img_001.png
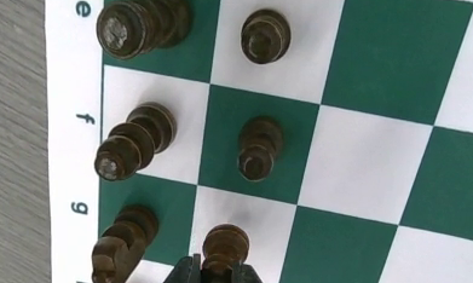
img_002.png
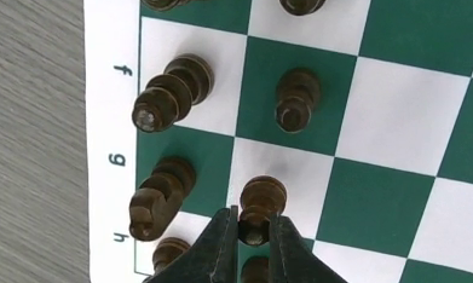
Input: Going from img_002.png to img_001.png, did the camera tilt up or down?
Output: up
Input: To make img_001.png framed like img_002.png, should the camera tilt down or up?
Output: down
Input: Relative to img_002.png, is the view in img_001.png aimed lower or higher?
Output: higher
